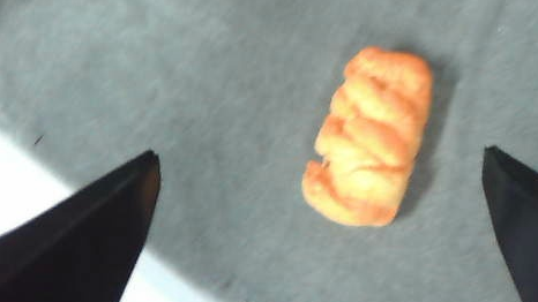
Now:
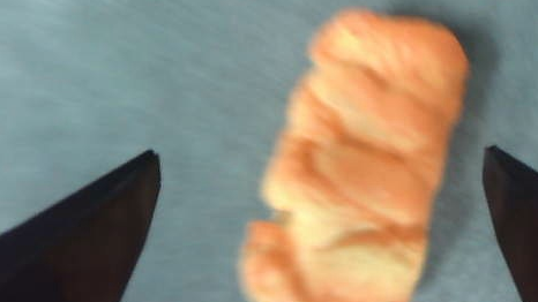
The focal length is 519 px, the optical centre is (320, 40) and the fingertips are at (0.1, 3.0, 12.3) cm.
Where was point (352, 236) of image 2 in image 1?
[362, 167]
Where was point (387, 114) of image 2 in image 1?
[384, 103]
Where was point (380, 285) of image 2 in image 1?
[376, 191]
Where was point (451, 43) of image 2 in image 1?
[424, 66]
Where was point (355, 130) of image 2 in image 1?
[365, 112]
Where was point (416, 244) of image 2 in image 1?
[399, 175]
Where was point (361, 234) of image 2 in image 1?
[368, 166]
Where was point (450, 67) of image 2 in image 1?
[421, 79]
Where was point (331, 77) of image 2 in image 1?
[353, 83]
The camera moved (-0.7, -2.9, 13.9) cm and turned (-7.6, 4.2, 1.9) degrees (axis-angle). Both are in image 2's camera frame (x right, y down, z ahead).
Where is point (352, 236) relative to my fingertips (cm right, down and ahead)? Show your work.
Match in image 1: (362, 167)
Lens distortion: small
Without the rotation = (362, 167) rotated by (7.6, -4.2, -1.9) degrees = (326, 95)
Disparity in y = 95 - 236 = -141 px
Pixels from centre = 95 - 40 = 55 px
Depth = (focal length * move down - pixels from centre * move ahead) / disparity = (519 * (-2.9) - 55 * 13.9) / (-141) = (-1505.1 - 764.5) / (-141) = -2269.6 / (-141) = 16.1 cm
Right of the camera = (x - centre x) * depth / focal length = (352 - 320) * 16.1 / 519 = 1.0 cm
Down from the camera = (y - centre y) * depth / focal length = (236 - 40) * 16.1 / 519 = 6.1 cm
Offset = (right, down, depth) - fingertips = (1.0, 6.1, 16.1) - (0.1, 3.0, 12.3) = (0.9, 3.1, 3.8) cm
Between the fingers? no
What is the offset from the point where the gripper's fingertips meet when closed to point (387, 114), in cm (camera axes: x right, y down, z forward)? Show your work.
Match in image 1: (384, 103)
Lens distortion: small
Without the rotation = (384, 103) rotated by (7.6, -4.2, -1.9) degrees = (346, 32)
Disparity in y = 32 - 114 = -82 px
Pixels from centre = 32 - 40 = -8 px
Depth = (focal length * move down - pixels from centre * move ahead) / disparity = (519 * (-2.9) - (-8) * 13.9) / (-82) = (-1505.1 - (-111.2)) / (-82) = -1393.9 / (-82) = 17.0 cm
Right of the camera = (x - centre x) * depth / focal length = (387 - 320) * 17.0 / 519 = 2.2 cm
Down from the camera = (y - centre y) * depth / focal length = (114 - 40) * 17.0 / 519 = 2.4 cm
Offset = (right, down, depth) - fingertips = (2.2, 2.4, 17.0) - (0.1, 3.0, 12.3) = (2.1, -0.6, 4.7) cm
Between the fingers? no
